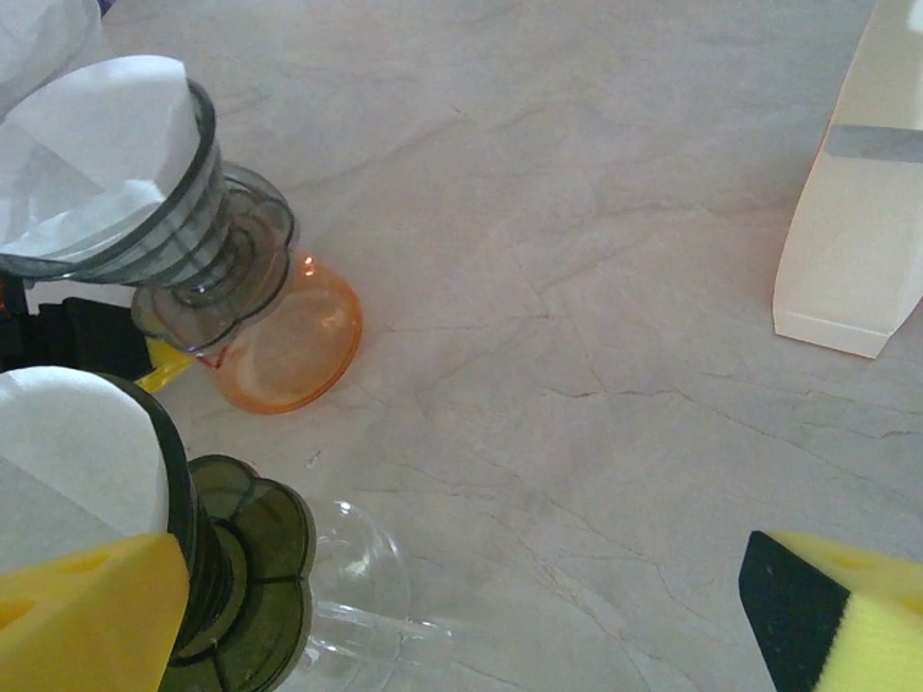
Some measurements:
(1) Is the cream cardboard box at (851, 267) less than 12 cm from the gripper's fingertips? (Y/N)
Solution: N
